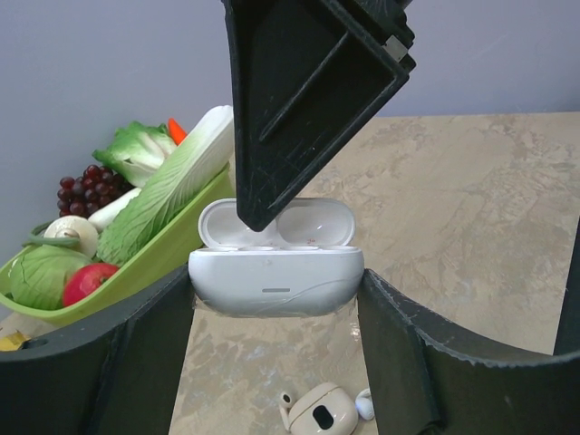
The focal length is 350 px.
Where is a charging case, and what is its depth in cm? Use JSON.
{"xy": [294, 269], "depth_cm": 12.7}
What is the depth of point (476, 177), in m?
0.477
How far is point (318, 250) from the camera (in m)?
0.129
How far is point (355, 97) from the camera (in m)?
0.123
